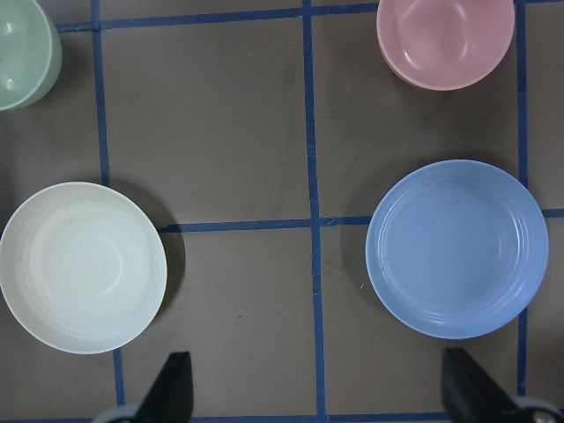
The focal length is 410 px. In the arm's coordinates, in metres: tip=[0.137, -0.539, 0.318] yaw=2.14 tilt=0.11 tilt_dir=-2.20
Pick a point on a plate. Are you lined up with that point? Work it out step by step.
Plate: pixel (456, 238)
Spot straight below the gripper: (306, 257)
Error right in the picture ≈ 0.174 m
Error up in the picture ≈ 0.019 m
Picture right, in the arm's axes = (cos(yaw), sin(yaw)) = (cos(2.14), sin(2.14)) = (-0.539, 0.842)
Picture up, in the arm's axes = (-sin(yaw), cos(yaw)) = (-0.842, -0.539)
Move = error right * picture right + error up * picture up = 0.174 * (-0.539, 0.842) + 0.019 * (-0.842, -0.539) = (-0.110, 0.136) m
New position = tip + move = (0.137, -0.539) + (-0.110, 0.136) = (0.027, -0.403) m
Distance to move = sqrt((-0.110)^2 + 0.136^2) = 0.175 m
Lined up (within 0.02 m)? 0.175 >= 0.02, so no
